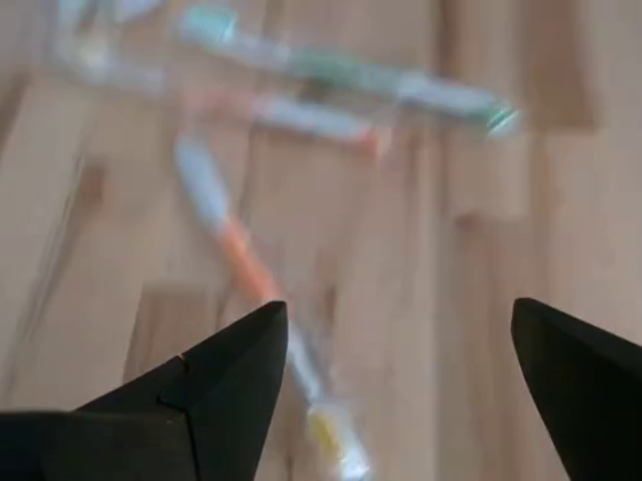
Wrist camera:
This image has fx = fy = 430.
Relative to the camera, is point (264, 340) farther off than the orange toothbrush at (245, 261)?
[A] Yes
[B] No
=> B
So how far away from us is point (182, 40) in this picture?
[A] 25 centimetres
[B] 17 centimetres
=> A
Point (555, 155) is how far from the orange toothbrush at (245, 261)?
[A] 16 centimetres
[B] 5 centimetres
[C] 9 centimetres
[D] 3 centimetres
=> A
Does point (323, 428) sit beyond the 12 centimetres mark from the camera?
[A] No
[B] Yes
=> B
